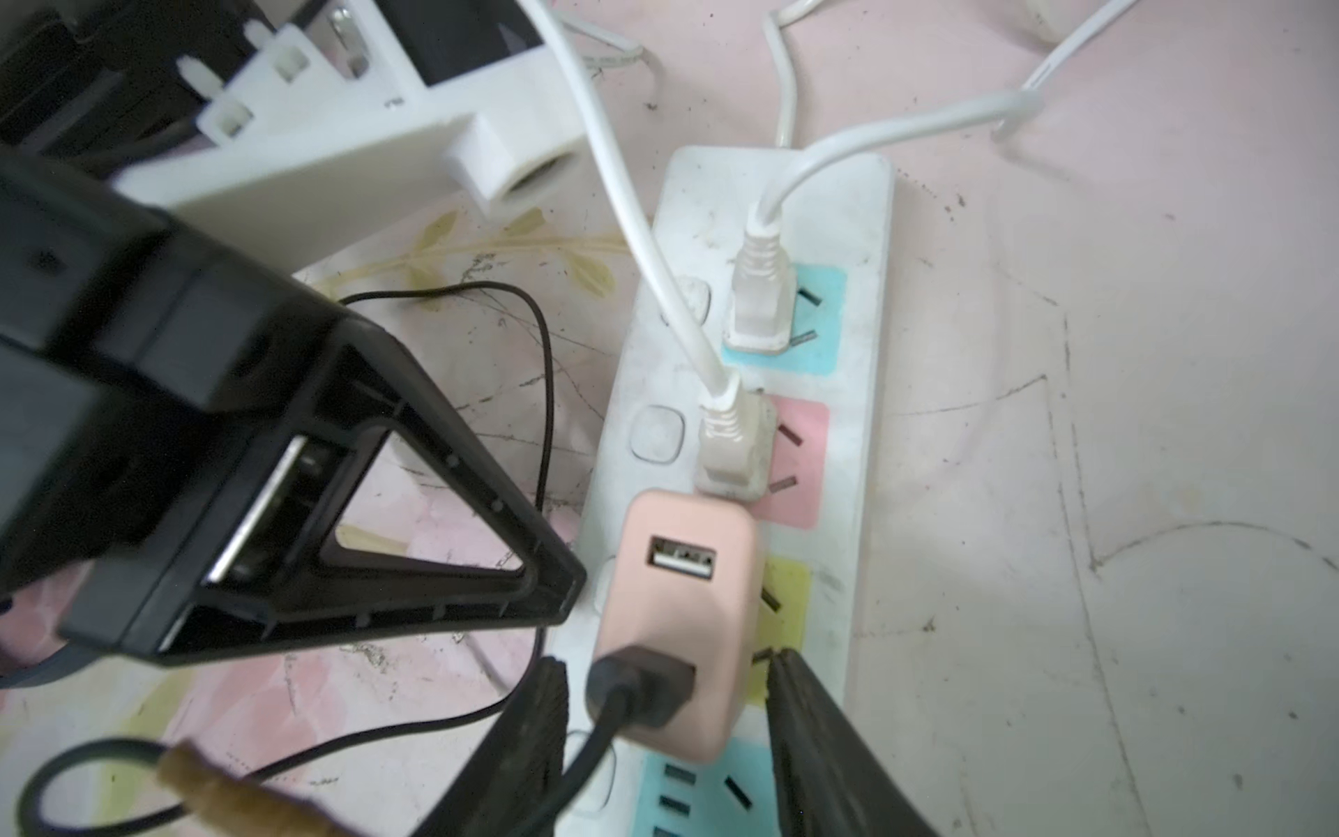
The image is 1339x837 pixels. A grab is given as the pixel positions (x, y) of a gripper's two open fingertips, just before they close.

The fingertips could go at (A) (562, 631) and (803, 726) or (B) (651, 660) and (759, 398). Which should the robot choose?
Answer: A

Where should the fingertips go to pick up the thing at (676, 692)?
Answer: [[582, 578], [811, 650]]

